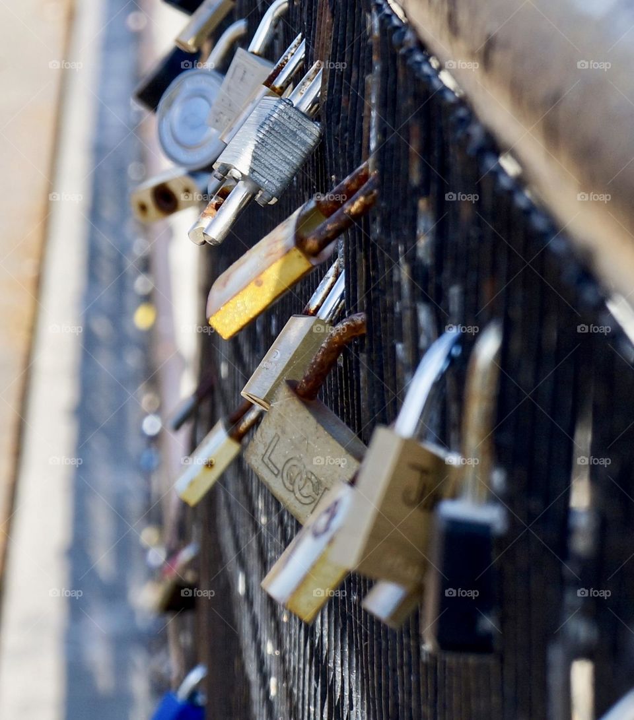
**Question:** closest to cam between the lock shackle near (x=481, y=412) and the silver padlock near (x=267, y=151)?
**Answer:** lock shackle

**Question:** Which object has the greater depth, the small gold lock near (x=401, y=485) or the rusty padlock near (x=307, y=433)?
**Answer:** rusty padlock

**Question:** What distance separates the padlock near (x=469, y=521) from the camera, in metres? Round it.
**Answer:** 0.27

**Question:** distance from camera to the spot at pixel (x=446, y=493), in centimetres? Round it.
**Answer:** 28

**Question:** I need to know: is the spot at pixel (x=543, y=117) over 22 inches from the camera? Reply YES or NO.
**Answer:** NO

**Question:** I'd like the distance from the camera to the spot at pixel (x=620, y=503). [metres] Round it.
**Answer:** 0.24

